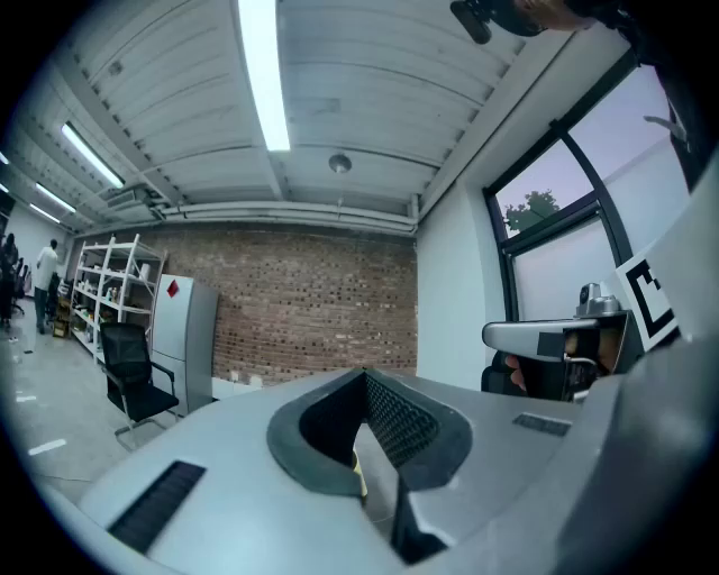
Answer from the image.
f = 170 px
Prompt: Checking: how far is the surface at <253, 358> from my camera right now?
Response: about 5.6 ft

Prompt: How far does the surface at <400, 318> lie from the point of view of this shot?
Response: about 6.8 ft

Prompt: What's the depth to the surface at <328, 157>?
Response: about 4.9 ft

